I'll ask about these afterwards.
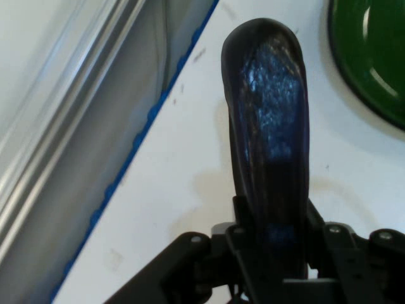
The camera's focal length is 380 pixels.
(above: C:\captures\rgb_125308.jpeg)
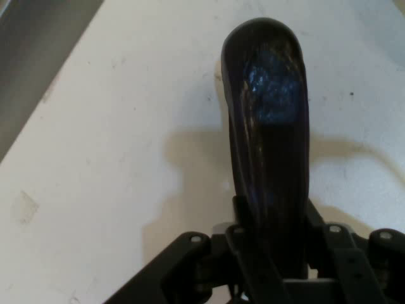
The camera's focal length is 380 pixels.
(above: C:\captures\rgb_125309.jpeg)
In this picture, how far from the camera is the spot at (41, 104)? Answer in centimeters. ~28.1 centimetres
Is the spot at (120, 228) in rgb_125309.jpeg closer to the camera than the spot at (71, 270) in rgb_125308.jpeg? Yes
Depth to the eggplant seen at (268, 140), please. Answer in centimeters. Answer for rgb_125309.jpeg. ~15.9 centimetres
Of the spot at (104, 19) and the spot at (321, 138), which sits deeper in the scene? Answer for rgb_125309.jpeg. The spot at (104, 19)
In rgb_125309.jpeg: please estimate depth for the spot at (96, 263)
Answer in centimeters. ~25.9 centimetres
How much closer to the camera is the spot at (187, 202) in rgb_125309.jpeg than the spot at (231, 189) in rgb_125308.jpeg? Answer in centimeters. 12.4 centimetres
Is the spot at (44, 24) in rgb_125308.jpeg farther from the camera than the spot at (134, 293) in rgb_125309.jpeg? Yes
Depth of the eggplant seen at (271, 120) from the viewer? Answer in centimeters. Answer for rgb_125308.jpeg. ~15.5 centimetres
